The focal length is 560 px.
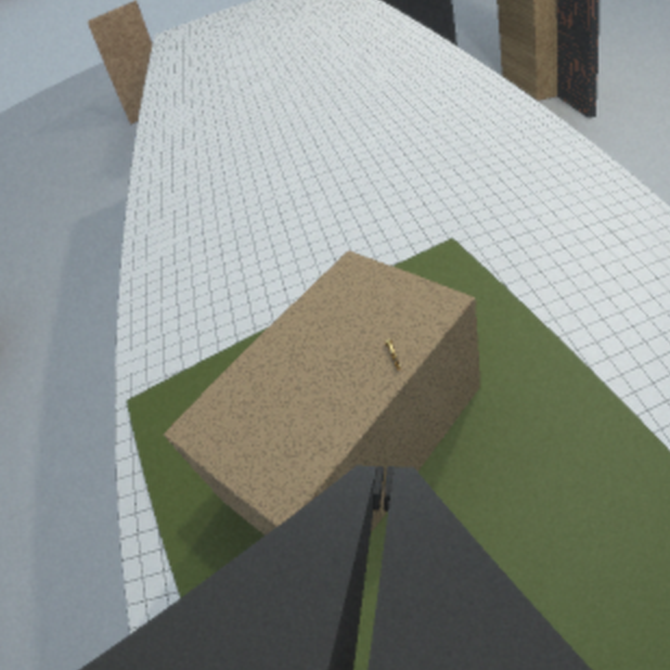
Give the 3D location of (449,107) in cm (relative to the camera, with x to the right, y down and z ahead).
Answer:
(15.8, -32.5, 74.1)

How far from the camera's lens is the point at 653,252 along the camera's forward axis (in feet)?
1.552

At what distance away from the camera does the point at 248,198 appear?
2.252 feet

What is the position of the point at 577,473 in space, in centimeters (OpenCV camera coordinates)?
(16.6, 9.7, 35.3)

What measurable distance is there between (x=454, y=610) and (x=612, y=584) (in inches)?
11.83

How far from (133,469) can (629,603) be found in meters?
0.392

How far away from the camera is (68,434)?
134.5 centimetres

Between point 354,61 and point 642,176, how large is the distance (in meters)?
1.079

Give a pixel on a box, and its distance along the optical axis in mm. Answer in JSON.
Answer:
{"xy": [335, 391], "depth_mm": 327}

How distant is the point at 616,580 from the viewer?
29.7 centimetres

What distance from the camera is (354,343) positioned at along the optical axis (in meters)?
0.348

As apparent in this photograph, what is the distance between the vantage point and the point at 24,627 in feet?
3.283

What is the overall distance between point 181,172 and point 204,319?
337mm

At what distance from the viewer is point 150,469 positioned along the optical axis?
442 mm

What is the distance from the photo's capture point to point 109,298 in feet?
5.537
